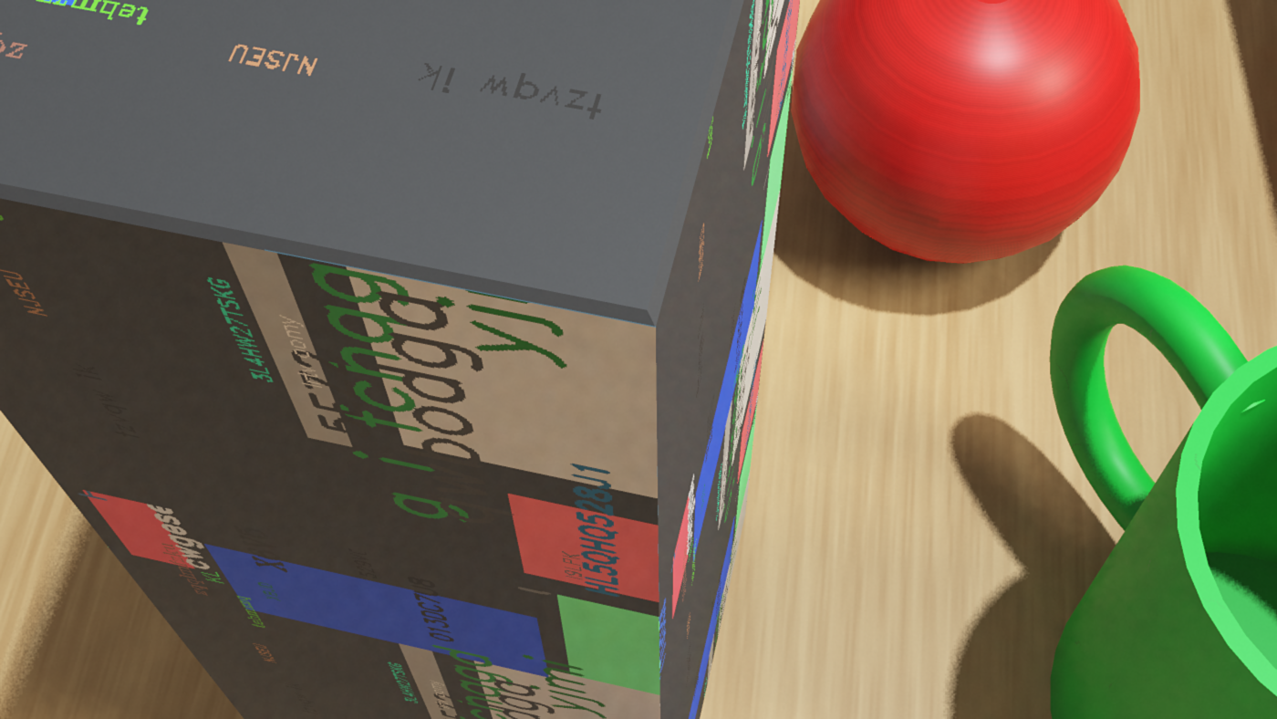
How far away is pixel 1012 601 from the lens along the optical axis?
0.309 meters

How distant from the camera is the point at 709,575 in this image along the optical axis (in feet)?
0.773

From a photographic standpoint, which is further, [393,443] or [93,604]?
[93,604]

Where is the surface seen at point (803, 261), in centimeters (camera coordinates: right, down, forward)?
(3.6, -2.2, 34.8)

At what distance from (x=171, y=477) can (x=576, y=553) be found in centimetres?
4.3

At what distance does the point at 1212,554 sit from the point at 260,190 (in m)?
0.243

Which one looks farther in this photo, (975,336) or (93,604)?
(975,336)

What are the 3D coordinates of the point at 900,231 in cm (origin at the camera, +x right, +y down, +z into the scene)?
(5.3, -2.6, 31.7)

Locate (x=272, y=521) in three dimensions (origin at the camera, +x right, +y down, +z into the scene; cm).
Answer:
(-3.8, 1.7, 16.5)

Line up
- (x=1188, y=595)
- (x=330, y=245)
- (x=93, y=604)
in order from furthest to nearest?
(x=93, y=604) > (x=1188, y=595) > (x=330, y=245)

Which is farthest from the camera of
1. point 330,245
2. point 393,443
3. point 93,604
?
point 93,604

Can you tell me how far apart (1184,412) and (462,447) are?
9.07 inches

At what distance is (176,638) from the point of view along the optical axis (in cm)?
30.8

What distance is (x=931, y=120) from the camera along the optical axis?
0.298 metres

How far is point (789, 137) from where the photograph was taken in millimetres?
365

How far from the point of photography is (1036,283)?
1.131ft

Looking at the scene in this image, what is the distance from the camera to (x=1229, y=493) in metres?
0.284

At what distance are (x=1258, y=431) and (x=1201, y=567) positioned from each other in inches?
1.94

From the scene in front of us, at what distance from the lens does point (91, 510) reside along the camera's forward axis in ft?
0.578

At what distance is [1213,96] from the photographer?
36.9 cm

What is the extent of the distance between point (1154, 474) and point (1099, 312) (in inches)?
2.62

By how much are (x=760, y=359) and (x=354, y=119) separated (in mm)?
145

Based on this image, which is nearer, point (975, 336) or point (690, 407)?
point (690, 407)
